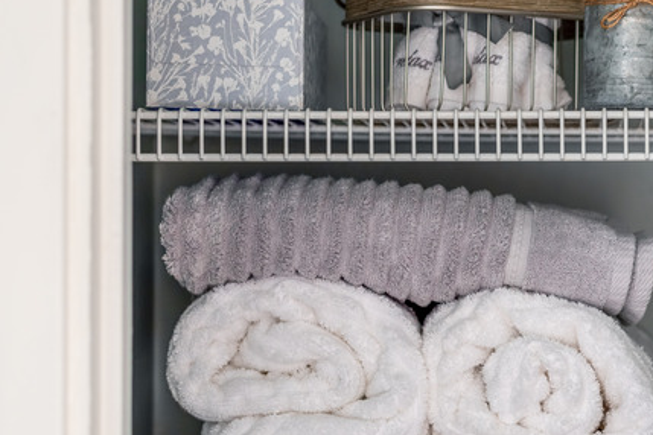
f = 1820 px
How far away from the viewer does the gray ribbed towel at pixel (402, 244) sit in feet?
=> 4.2 feet from the camera.
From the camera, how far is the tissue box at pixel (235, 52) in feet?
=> Estimated at 4.1 feet.
